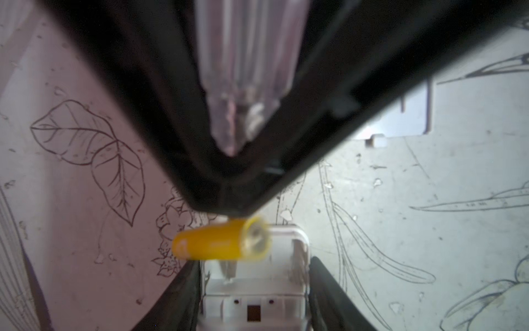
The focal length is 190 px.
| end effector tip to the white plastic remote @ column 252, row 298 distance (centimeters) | 1.2 |
